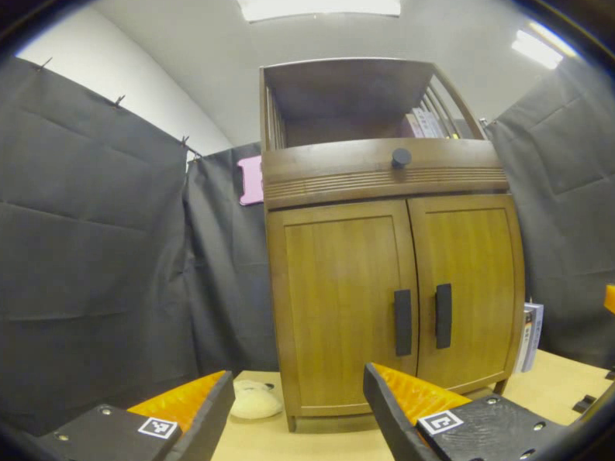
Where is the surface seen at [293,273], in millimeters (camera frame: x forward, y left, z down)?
(276, 16, 56)

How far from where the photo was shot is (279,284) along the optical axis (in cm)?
27.5

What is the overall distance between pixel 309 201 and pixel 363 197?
0.211 feet

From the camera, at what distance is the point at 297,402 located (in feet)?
0.804

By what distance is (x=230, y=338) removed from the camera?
815mm

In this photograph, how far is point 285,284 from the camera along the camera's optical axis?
27.5 cm

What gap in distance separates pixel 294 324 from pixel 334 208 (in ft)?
0.524

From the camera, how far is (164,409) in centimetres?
6.5

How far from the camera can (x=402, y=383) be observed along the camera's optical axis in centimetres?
9.6

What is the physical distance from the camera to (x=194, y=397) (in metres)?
0.082

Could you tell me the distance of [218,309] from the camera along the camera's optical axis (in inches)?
32.81

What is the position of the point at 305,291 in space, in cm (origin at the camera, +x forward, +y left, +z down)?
(27.3, 0.1, 7.9)
